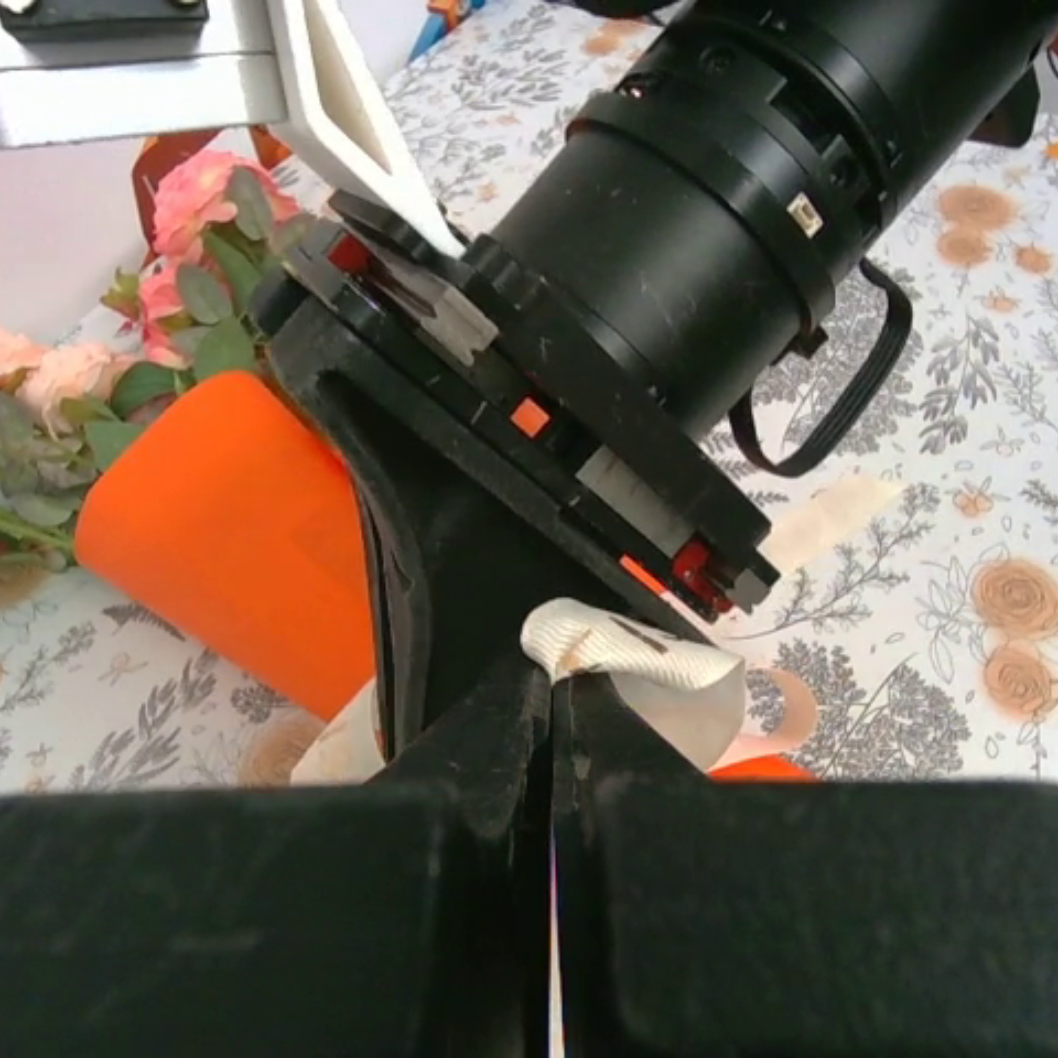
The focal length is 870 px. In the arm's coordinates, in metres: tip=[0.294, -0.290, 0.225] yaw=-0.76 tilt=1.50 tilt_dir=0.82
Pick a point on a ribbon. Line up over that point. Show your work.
Ribbon: pixel (624, 651)
Spot straight below the gripper: (619, 916)
Offset right in the image ≈ 0.014 m
Offset up in the image ≈ -0.014 m, ignoring height (the point only appears above the landing spot because of the viewpoint)
Image right, in the arm's axes = (cos(yaw), sin(yaw)) = (cos(-0.76), sin(-0.76)) = (0.725, -0.689)
Image up, in the arm's axes = (-sin(yaw), cos(yaw)) = (0.689, 0.725)
Move = offset right × image right + offset up × image up = 0.014 × (0.725, -0.689) + (-0.014) × (0.689, 0.725) = (0.001, -0.020) m
Target = tip + move = (0.294, -0.290) + (0.001, -0.020) = (0.295, -0.310) m
Length of the move = √(0.001² + (-0.020)²) = 0.02002 m
Lined up before the move (within 0.02 m)? 0.02002 ≥ 0.02, so no
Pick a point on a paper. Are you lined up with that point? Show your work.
Paper: pixel (223, 541)
Spot straight below the gripper: (619, 916)
Offset right in the image ≈ -0.141 m
Offset up in the image ≈ 0.118 m
Image right, in the arm's axes = (cos(yaw), sin(yaw)) = (cos(-0.76), sin(-0.76)) = (0.725, -0.689)
Image up, in the arm's axes = (-sin(yaw), cos(yaw)) = (0.689, 0.725)
Move = offset right × image right + offset up × image up = -0.141 × (0.725, -0.689) + 0.118 × (0.689, 0.725) = (-0.021, 0.183) m
Target = tip + move = (0.294, -0.290) + (-0.021, 0.183) = (0.273, -0.107) m
Length of the move = √((-0.021)² + 0.183²) = 0.184 m
Lined up (within 0.02 m)? 0.184 ≥ 0.02, so no
